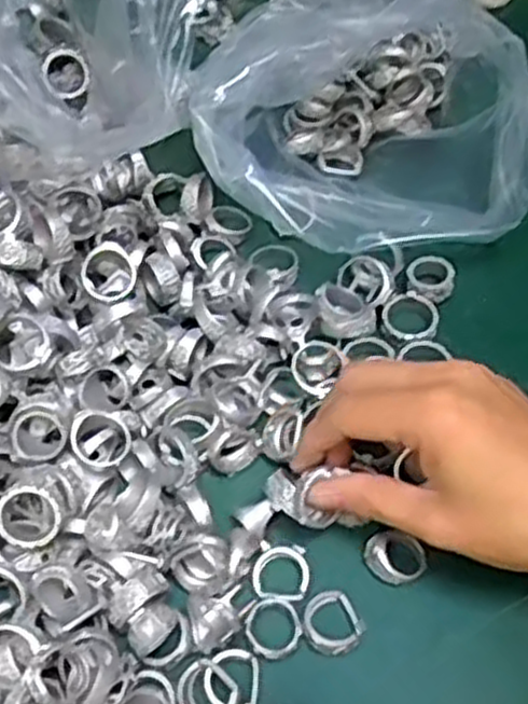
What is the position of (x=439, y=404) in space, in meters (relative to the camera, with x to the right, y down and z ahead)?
(0.062, 0.019, 0.302)

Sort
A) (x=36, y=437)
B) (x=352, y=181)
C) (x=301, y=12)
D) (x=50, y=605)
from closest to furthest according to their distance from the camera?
(x=50, y=605) → (x=36, y=437) → (x=352, y=181) → (x=301, y=12)

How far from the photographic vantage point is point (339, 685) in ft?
1.100

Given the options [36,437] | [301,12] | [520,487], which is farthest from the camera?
[301,12]

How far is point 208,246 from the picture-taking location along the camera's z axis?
0.444 metres

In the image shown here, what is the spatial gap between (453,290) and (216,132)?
139 millimetres

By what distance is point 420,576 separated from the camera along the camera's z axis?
1.158ft

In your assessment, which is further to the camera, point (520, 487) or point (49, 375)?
point (49, 375)

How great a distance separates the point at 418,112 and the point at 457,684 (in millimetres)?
300

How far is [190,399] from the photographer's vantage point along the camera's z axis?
386 mm

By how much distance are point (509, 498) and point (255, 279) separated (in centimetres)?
17.1

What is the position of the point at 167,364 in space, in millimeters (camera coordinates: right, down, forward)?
(-45, 6, 397)

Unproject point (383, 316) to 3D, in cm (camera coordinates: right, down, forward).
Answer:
(5.7, -1.7, 41.3)

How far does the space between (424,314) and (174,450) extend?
0.140m

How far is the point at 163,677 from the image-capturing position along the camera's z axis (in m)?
0.329

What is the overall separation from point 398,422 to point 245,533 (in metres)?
0.085

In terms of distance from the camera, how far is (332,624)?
34.5cm

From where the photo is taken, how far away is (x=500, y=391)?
313 millimetres

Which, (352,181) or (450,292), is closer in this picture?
(450,292)

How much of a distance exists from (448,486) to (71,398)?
16.6cm

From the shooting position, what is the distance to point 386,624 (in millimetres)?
347

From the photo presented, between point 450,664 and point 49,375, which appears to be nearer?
point 450,664

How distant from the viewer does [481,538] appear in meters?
0.304
